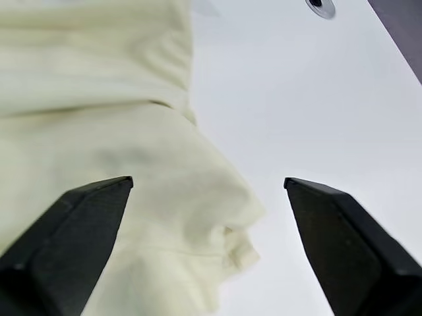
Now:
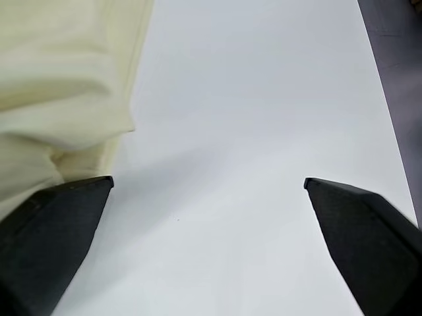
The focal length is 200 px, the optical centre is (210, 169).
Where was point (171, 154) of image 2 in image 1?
[254, 234]
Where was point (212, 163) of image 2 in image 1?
[285, 239]
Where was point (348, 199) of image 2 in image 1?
on the gripper
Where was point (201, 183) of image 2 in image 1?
[277, 256]
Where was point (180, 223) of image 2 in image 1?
[264, 290]
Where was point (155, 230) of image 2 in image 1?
[246, 295]
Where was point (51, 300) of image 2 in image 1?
on the gripper
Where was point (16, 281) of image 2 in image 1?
on the gripper
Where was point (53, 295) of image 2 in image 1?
on the gripper
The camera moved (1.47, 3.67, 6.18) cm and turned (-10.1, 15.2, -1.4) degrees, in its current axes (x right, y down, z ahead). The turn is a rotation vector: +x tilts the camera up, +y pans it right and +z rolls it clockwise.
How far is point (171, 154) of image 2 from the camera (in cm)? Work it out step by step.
In image 1: (254, 234)
Lens distortion: small
Without the rotation = (254, 234) rotated by (10.1, -15.2, 1.4) degrees = (198, 196)
Disparity in y = 196 - 154 = 42 px
Pixels from centre = 196 - 169 = 27 px
Depth = (focal length * move down - pixels from centre * move ahead) / disparity = (200 * 3.67 - 27 * 6.18) / 42 = (734 - 166.86) / 42 = 567.14 / 42 = 13.5 cm
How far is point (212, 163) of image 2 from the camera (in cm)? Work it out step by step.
In image 1: (285, 239)
Lens distortion: small
Without the rotation = (285, 239) rotated by (10.1, -15.2, 1.4) degrees = (226, 199)
Disparity in y = 199 - 163 = 36 px
Pixels from centre = 199 - 169 = 30 px
Depth = (focal length * move down - pixels from centre * move ahead) / disparity = (200 * 3.67 - 30 * 6.18) / 36 = (734 - 185.4) / 36 = 548.6 / 36 = 15.2 cm
